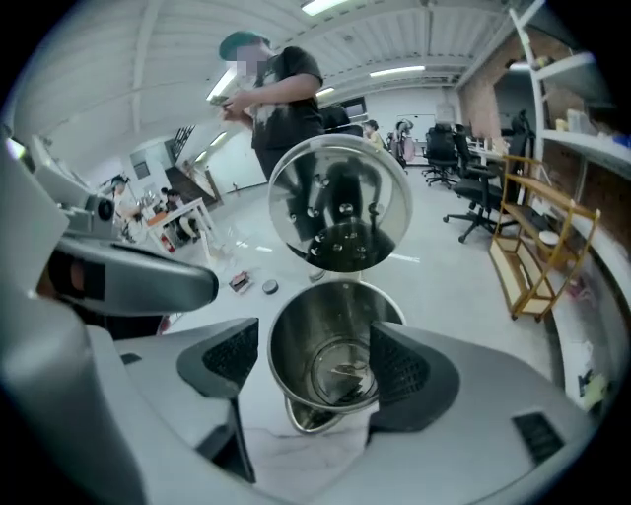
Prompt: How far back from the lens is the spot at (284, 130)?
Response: Around 51 centimetres

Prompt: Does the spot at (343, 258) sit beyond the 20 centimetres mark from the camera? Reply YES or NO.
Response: NO

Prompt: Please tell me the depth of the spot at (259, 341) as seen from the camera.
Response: Around 36 centimetres

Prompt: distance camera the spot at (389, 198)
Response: Around 10 centimetres

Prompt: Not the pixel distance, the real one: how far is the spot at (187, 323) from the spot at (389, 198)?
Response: Around 73 centimetres

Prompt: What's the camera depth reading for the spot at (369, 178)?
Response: Around 10 centimetres

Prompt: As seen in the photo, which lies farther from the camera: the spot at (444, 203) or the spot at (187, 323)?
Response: The spot at (444, 203)

